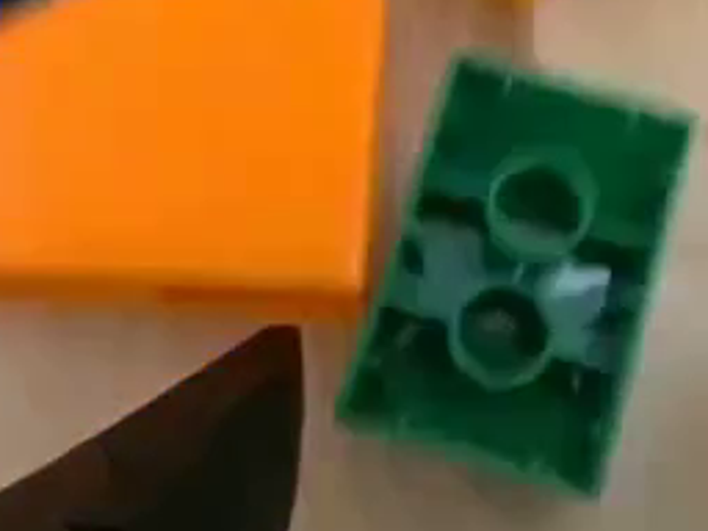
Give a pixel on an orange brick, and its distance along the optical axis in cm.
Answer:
(123, 136), 9.7 cm

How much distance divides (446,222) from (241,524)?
4.6cm

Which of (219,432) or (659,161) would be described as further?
(659,161)

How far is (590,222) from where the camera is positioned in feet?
0.335

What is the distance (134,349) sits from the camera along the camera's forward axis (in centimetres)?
12.8

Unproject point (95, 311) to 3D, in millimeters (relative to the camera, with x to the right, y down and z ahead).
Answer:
(-35, 6, 130)

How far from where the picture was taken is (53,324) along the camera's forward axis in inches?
5.13

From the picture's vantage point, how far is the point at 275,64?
9.8 cm

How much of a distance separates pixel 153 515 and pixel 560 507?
69mm

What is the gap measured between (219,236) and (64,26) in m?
0.029

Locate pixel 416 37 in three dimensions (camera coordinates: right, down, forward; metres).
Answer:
(0.009, -0.034, 0.131)

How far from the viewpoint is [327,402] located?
0.409ft

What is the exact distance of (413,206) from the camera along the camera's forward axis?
10.6 cm

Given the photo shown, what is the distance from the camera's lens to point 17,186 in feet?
0.319

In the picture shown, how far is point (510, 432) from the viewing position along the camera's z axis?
0.342ft

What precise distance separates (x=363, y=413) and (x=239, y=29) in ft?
0.147

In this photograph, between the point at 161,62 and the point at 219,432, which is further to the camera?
the point at 161,62

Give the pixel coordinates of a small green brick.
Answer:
[521,272]

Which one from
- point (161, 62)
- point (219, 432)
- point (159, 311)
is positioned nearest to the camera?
point (219, 432)
